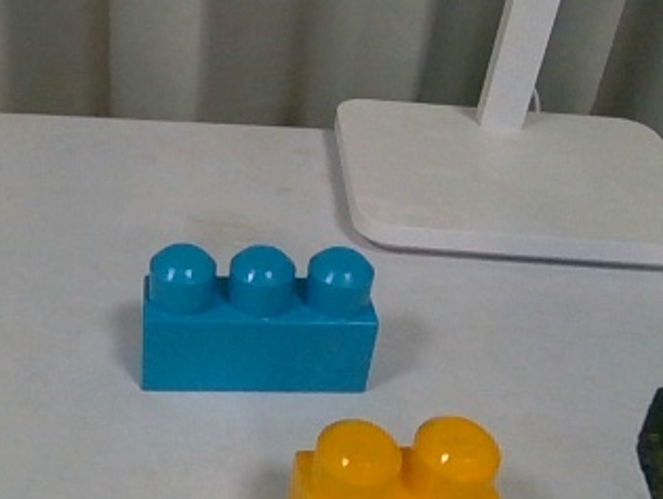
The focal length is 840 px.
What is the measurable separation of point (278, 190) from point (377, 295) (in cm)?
11.4

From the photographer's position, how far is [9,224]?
44.1 centimetres

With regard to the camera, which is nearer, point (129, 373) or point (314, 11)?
point (129, 373)

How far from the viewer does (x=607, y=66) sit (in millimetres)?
667

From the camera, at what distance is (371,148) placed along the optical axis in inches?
20.90

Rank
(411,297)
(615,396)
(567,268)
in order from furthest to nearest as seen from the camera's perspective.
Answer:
(567,268), (411,297), (615,396)

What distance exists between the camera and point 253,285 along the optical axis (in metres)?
0.330

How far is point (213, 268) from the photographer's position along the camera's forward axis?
335 millimetres

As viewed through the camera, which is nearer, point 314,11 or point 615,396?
point 615,396

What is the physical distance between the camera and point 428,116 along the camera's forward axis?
1.914 ft

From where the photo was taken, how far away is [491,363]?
397mm

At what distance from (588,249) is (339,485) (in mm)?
267

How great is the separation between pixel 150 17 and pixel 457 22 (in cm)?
22.5

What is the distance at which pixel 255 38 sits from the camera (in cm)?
63.9

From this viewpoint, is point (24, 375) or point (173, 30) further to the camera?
point (173, 30)

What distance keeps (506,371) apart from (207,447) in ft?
0.477

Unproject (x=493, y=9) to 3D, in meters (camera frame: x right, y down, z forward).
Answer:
(0.116, -0.175, 0.638)

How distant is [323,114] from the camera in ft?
2.190

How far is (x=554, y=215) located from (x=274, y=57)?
0.885ft

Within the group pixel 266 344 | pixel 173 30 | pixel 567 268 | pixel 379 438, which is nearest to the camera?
pixel 379 438

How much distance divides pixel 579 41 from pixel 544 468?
37.9 centimetres

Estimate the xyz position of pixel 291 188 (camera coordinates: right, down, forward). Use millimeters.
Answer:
(-25, -37, 516)

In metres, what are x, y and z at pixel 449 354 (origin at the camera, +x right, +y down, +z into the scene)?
(0.053, 0.049, 0.398)
